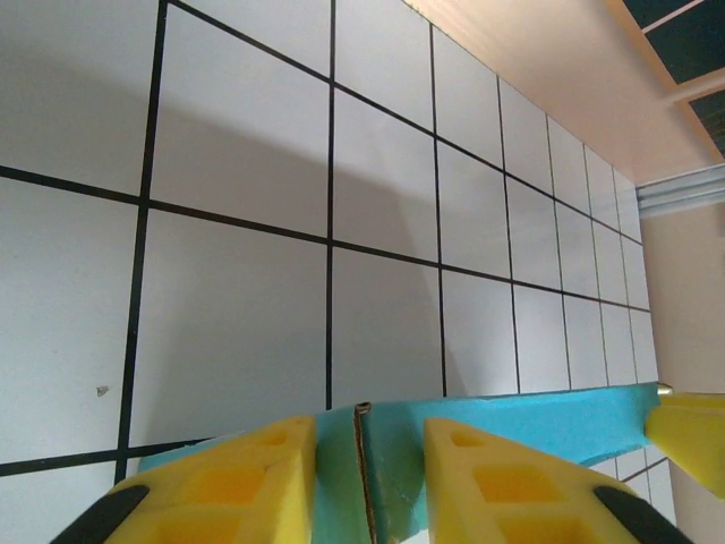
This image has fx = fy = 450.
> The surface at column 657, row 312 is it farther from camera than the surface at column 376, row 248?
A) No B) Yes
B
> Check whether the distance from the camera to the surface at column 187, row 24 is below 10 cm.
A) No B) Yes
A
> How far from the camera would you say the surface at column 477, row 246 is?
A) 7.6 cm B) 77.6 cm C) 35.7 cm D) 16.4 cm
C
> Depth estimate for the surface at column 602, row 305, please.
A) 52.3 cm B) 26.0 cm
A
